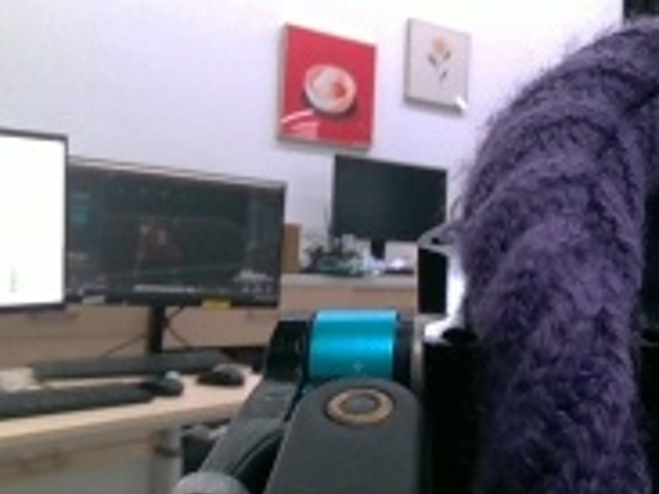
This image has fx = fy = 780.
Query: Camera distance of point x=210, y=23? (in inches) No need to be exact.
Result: It's about 133 in away.
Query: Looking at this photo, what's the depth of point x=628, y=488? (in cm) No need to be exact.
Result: Point x=628, y=488 sits about 7 cm away.
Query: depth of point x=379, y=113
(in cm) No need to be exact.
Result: 381 cm, roughly.
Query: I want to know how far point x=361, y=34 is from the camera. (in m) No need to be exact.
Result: Looks like 3.76 m.
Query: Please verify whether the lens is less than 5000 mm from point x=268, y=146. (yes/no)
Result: Yes.
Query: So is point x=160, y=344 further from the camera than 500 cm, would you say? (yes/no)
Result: No.
